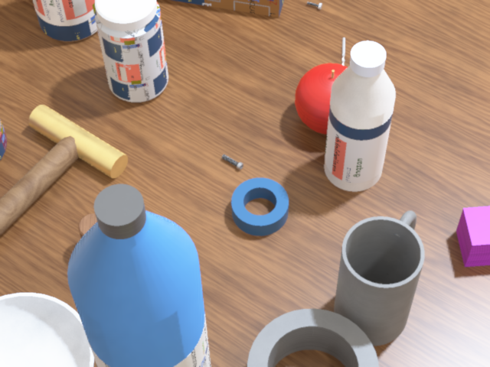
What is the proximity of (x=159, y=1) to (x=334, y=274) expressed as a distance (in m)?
0.40

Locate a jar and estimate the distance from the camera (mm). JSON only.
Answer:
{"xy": [132, 47], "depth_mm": 946}

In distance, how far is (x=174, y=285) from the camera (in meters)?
0.62

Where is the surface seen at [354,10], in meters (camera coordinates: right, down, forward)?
(0.123, -0.196, 1.092)

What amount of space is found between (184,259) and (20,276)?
0.33 m

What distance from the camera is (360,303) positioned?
803mm

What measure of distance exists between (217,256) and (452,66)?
0.34 metres

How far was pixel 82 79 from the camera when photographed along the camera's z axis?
104.1 cm

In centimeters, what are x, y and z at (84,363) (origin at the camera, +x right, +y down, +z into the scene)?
(-13.9, 15.6, 83.8)

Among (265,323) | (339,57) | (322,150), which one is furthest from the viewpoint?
(339,57)

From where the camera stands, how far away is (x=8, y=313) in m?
0.86

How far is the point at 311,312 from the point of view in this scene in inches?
32.66

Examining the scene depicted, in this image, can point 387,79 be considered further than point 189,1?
No

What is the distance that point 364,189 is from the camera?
0.95 m

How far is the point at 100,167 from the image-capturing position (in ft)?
3.14

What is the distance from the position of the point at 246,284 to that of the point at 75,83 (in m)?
0.30

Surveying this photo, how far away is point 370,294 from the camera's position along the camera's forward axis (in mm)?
785

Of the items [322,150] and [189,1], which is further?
[189,1]
